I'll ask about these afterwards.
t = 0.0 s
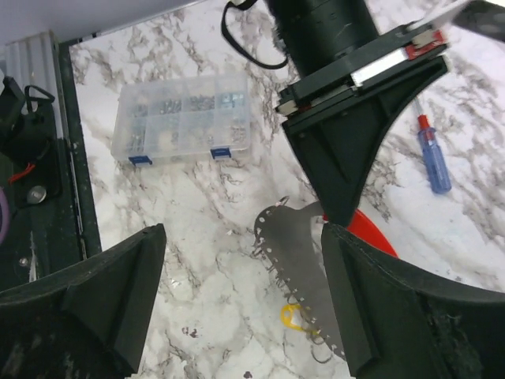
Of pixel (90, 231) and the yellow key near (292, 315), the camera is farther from pixel (90, 231).
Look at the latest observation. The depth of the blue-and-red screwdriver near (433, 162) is 17 in.
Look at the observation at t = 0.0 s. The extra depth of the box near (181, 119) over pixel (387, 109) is 10 in.
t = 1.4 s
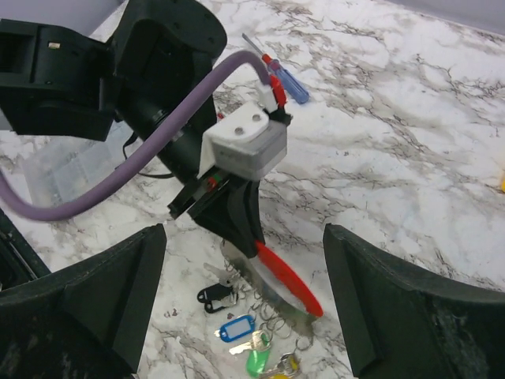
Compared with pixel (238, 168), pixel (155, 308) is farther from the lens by 8 in.
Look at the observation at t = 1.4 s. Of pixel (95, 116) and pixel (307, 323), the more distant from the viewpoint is pixel (307, 323).
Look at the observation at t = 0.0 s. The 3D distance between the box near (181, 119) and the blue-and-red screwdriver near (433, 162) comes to 14 in.
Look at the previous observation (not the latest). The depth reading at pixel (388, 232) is 16 in.
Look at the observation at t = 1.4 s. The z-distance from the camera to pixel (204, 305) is 16 in.
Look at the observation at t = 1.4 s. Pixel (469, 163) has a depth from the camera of 16 in.
